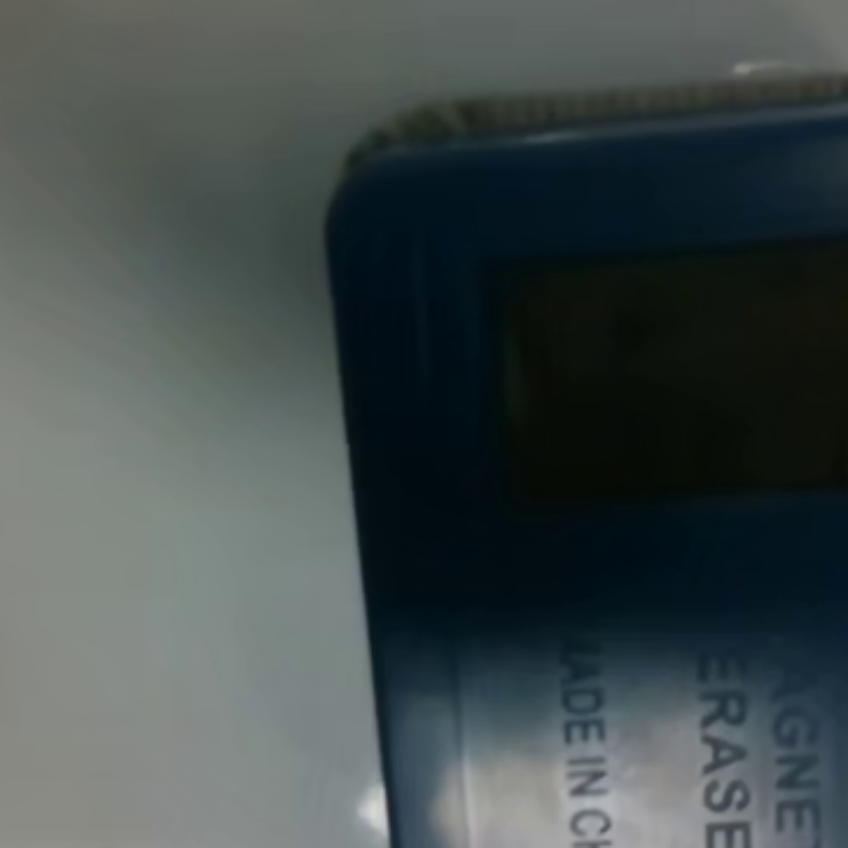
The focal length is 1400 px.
Which way, up or down in the wrist camera picture, should the jaws move so they point straight at the eraser near (711, 547)? up
I need to line up with the eraser near (711, 547). How far sideways? right by 0.7 inches
